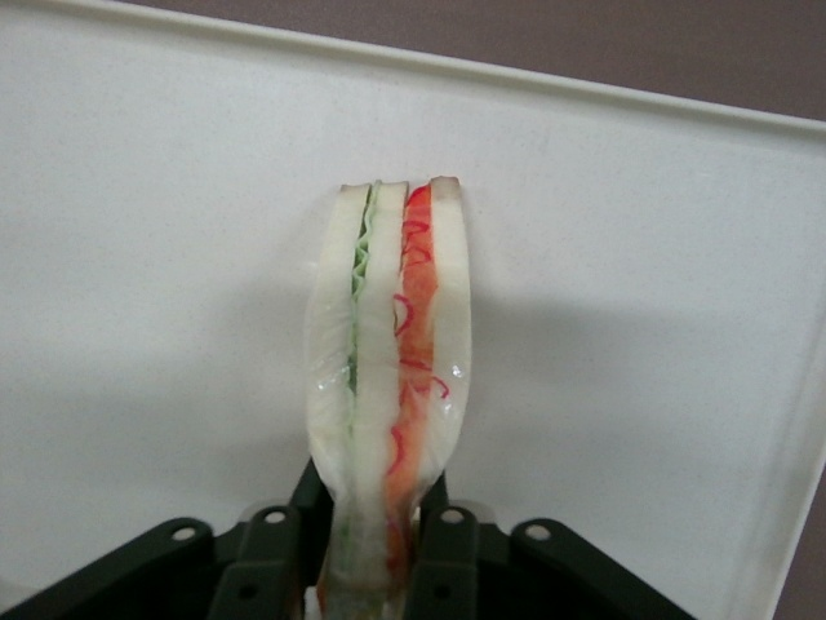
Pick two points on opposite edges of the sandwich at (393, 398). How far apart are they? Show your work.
Physical size ≈ 4.5 cm
Edges: (306, 398), (467, 398)
Size in the image = 467 − 306 = 161 px
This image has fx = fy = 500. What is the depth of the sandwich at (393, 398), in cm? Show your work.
Distance from the camera = focal length × physical size / size in the image = 500 × 4.5 / 161 = 14.0 cm
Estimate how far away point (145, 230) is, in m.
0.197
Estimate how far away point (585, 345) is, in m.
0.212
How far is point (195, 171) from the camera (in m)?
0.193
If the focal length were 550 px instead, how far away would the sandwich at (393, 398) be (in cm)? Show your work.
Distance from the camera = focal length × physical size / size in the image = 550 × 4.5 / 161 = 15.4 cm
